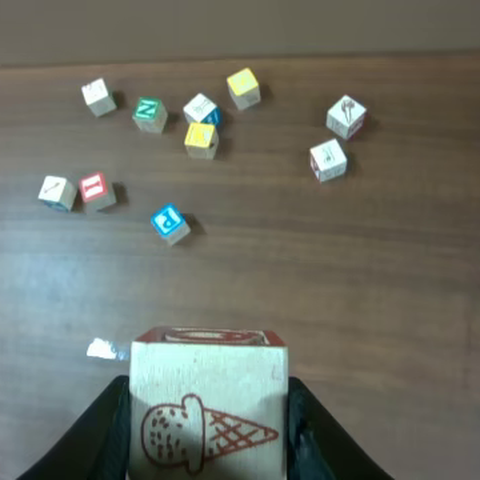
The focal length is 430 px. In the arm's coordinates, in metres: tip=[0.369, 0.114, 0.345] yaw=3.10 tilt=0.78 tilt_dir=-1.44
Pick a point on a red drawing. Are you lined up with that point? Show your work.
Red drawing: at (192, 434)
Going straight down, the gripper lands at: (209, 397)
Error right in the image ≈ -0.002 m
Error up in the image ≈ -0.006 m
Image right, in the arm's axes = (cos(yaw), sin(yaw)) = (cos(3.10), sin(3.10)) = (-0.999, 0.042)
Image up, in the arm's axes = (-sin(yaw), cos(yaw)) = (-0.042, -0.999)
Move = error right × image right + error up × image up = -0.002 × (-0.999, 0.042) + (-0.006) × (-0.042, -0.999) = (0.002, 0.006) m
Target = tip + move = (0.369, 0.114) + (0.002, 0.006) = (0.371, 0.120) m
Distance to move = √(0.002² + 0.006²) = 0.006 m
Lined up (within 0.02 m)? 0.006 < 0.02, so yes
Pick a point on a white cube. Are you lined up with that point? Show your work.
White cube: at (346, 114)
Going straight down, the gripper lands at: (209, 397)
Error right in the image ≈ 0.095 m
Error up in the image ≈ 0.290 m
Image right, in the arm's axes = (cos(yaw), sin(yaw)) = (cos(3.10), sin(3.10)) = (-0.999, 0.042)
Image up, in the arm's axes = (-sin(yaw), cos(yaw)) = (-0.042, -0.999)
Move = error right × image right + error up × image up = 0.095 × (-0.999, 0.042) + 0.290 × (-0.042, -0.999) = (-0.107, -0.286) m
Target = tip + move = (0.369, 0.114) + (-0.107, -0.286) = (0.262, -0.172) m
Distance to move = √((-0.107)² + (-0.286)²) = 0.305 m
Lined up (within 0.02 m)? 0.305 ≥ 0.02, so no
